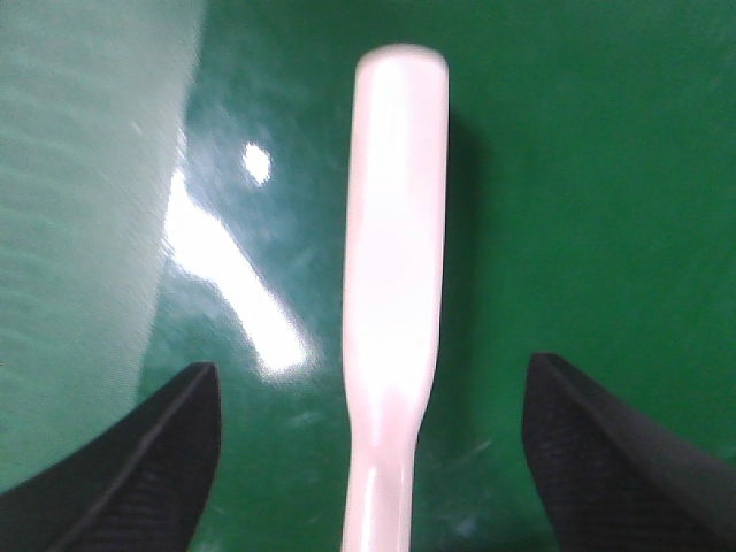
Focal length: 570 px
- Find the depth of the spot at x=25, y=237. (in cm) Use a full sentence.
- The estimated depth of the spot at x=25, y=237 from the camera is 29.6 centimeters.
- Is the spot at x=85, y=212 located more distant from the camera compared to the spot at x=696, y=519? (yes/no)
- yes
- which one is more distant the spot at x=67, y=373 or the spot at x=668, y=485
Use a full sentence.
- Of the spot at x=67, y=373 and the spot at x=668, y=485, the one farther from the camera is the spot at x=67, y=373.
- Estimate the distance that separates the spot at x=25, y=237 and the spot at x=67, y=373. (in cm) Use a full sentence.
- Measured in 3D, the distance from the spot at x=25, y=237 to the spot at x=67, y=373 is 7.4 centimeters.
- what depth is the spot at x=124, y=20 at
(in cm) Use a full sentence.
- Along the camera's viewing axis, the spot at x=124, y=20 is 31.2 centimeters out.
- So how far away from us is the spot at x=79, y=300 in this picture (cm)? Use a full sentence.
- In camera coordinates, the spot at x=79, y=300 has a depth of 29.0 centimeters.
